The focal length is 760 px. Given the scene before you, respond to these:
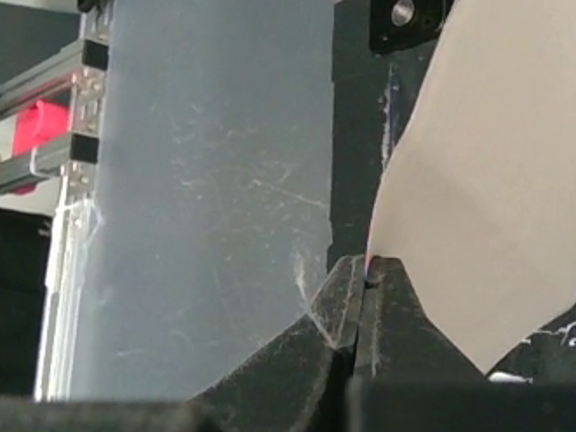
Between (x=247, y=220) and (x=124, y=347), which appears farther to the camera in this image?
(x=124, y=347)

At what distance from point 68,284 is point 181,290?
0.230m

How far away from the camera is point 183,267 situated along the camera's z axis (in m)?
0.692

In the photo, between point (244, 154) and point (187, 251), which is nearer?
point (244, 154)

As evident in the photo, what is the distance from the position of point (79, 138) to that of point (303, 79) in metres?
0.369

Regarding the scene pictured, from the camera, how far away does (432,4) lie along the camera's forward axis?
0.492 meters

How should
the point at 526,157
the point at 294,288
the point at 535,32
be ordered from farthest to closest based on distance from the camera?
the point at 294,288 > the point at 526,157 > the point at 535,32

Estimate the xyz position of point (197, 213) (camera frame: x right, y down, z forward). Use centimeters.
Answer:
(-7.7, -0.3, 68.8)

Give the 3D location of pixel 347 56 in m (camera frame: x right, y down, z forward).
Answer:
(0.045, -0.119, 0.560)

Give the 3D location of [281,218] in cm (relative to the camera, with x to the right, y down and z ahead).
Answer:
(-0.3, 0.2, 59.3)

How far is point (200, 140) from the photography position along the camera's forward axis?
2.309 ft

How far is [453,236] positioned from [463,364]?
8.6 centimetres

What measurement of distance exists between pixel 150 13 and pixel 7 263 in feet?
1.341

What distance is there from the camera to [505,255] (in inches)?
7.57

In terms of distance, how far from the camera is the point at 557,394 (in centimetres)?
3.2

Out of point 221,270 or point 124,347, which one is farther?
point 124,347

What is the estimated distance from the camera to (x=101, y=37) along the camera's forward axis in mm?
892

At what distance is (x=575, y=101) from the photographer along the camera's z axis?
0.602 ft

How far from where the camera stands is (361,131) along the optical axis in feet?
1.758

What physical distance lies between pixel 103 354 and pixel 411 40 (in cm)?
45.9

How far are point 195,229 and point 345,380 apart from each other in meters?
0.606

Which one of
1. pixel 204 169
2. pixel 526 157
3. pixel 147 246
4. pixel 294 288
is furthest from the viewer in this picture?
pixel 147 246

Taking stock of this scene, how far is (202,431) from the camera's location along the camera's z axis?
4.0 centimetres
